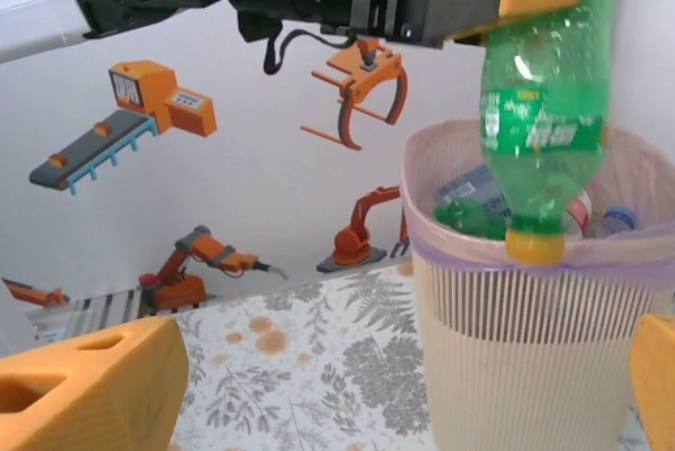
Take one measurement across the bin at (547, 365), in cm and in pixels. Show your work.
Physical span ≈ 21.2 cm
Edges: (415, 294), (673, 294)
Span in the image = 673 - 415 = 258 px
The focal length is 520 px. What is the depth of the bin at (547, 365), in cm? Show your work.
Depth = focal length · physical span / span in the image = 520 · 21.2 / 258 = 42.7 cm
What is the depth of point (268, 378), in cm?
63.0
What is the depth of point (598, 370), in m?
0.431
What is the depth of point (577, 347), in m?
0.414
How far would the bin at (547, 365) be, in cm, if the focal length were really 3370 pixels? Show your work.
Depth = focal length · physical span / span in the image = 3370 · 21.2 / 258 = 276.9 cm
